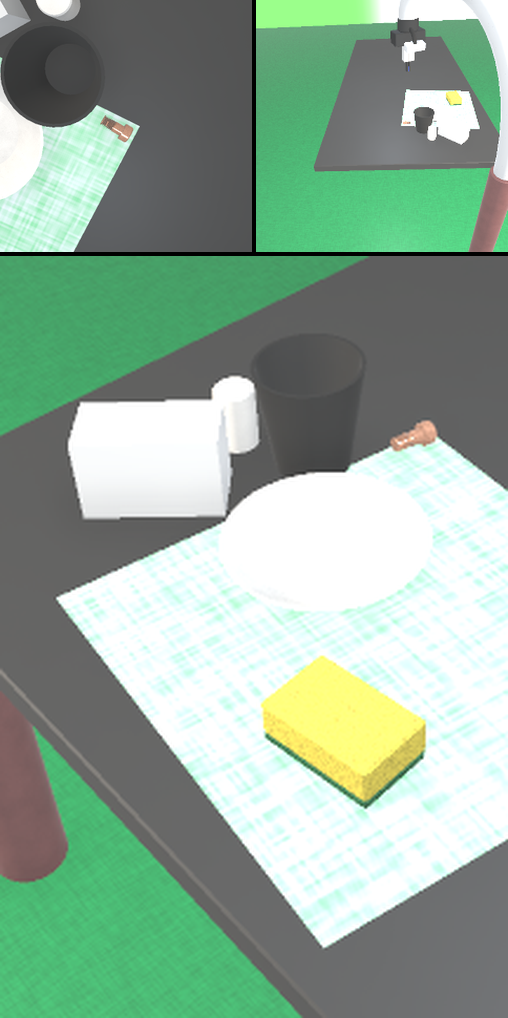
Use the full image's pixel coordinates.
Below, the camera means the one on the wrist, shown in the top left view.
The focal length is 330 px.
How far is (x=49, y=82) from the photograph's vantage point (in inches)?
14.01

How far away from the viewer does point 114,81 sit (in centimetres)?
36.0

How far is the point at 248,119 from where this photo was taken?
0.368m

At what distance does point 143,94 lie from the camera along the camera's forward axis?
0.363 meters

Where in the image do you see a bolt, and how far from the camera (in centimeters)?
(117,128), 35.6 centimeters

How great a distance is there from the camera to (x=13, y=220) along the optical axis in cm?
39.8

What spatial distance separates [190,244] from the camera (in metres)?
0.404

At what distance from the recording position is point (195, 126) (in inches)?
14.59
